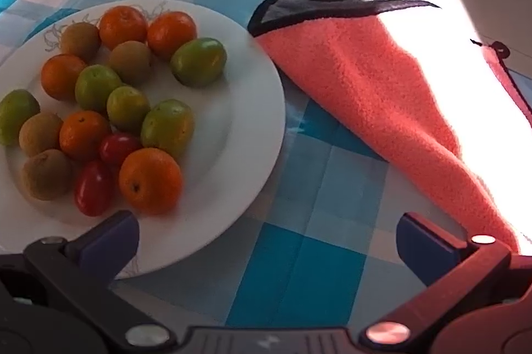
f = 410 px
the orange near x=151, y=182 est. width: 32 millimeters
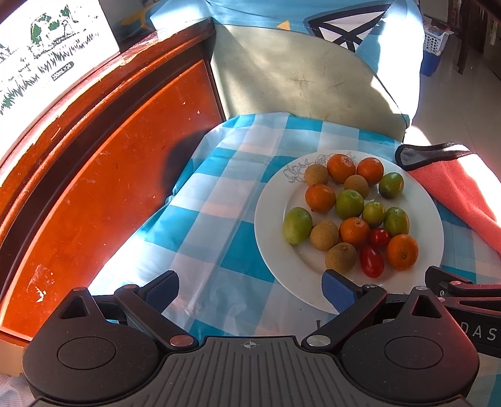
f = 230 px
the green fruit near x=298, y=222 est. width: 26 millimeters
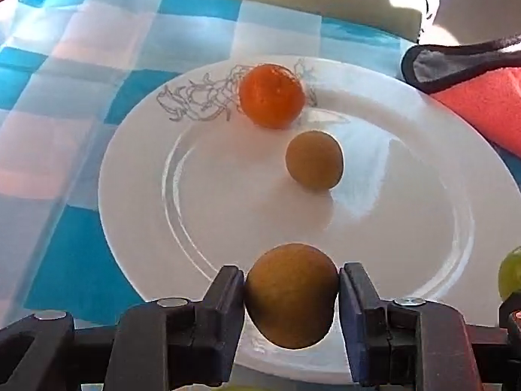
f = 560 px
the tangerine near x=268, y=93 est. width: 35 millimeters
